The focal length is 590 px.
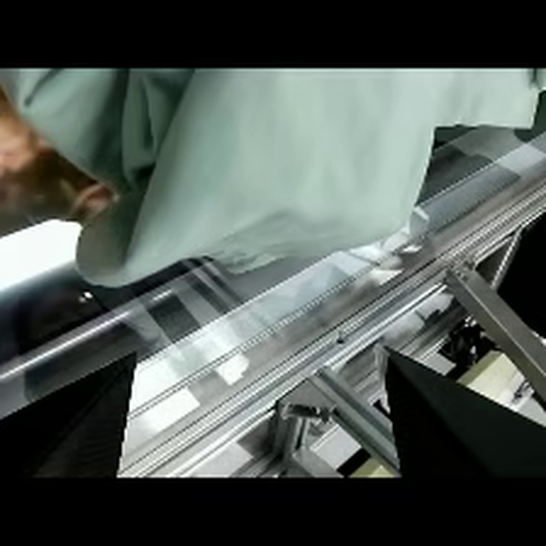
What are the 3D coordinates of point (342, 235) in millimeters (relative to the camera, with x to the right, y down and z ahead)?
(37, -19, 244)

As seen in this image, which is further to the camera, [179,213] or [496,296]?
[496,296]

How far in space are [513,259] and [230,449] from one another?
0.368 m

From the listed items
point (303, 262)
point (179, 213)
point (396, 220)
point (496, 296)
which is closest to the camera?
point (179, 213)

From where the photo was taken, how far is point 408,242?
0.461 metres

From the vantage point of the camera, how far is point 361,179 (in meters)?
0.229

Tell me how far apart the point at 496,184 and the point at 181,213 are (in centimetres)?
41.7

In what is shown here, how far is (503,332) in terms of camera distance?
0.477m

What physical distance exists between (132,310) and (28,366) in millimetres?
53

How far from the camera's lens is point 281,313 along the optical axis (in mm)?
383

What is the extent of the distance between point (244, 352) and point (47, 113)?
0.232m

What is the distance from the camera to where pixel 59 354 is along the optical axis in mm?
266

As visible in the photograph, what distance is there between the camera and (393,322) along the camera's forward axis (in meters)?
0.501

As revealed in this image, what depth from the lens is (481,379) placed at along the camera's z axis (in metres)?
0.788

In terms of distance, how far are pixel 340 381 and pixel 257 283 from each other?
0.128 meters

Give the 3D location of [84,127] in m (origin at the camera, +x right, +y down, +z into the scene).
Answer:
(-0.055, -0.050, 0.191)

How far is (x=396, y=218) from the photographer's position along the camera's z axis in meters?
0.250

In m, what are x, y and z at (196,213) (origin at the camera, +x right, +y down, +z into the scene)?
(-0.018, -0.021, 0.183)

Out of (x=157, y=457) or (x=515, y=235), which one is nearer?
(x=157, y=457)

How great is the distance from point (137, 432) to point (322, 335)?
16.5 cm

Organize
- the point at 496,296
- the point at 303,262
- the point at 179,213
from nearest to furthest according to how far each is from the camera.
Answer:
the point at 179,213
the point at 303,262
the point at 496,296

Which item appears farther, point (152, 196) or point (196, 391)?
point (196, 391)

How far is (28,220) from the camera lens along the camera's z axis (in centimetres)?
21.3
